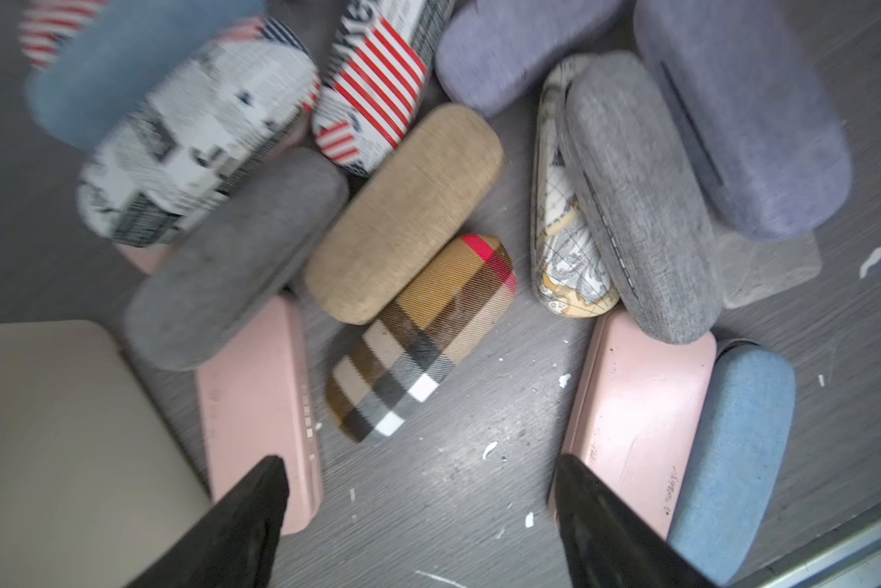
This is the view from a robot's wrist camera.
Operator: Work out how far the flat pale pink rectangular case located at 259,414 is from the camera's viewpoint. (Unit: cm) No need to be exact. Return JSON.
Robot: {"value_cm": 22}
Operator: need to line the fingers up with the flat pale pink rectangular case located at 259,414, which way, left or right? Return JSON.
Robot: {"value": "left"}
Operator: Distance from the end of the fingers to the light blue fabric case located at 737,455, please. (Unit: cm) No need to be exact. Return JSON.
Robot: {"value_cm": 26}
Operator: In the tool frame, what's the up-or-down component of the offset to the tan woven oblong case located at 403,212 from the tool axis (cm)? No need to be exact. Return JSON. Use signs: + is down.
Robot: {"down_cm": -3}
Operator: how far is the tan woven oblong case located at 403,212 in front of gripper along the direction its pointing
(Unit: cm) No need to be exact. Return JSON.
Robot: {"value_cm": 15}
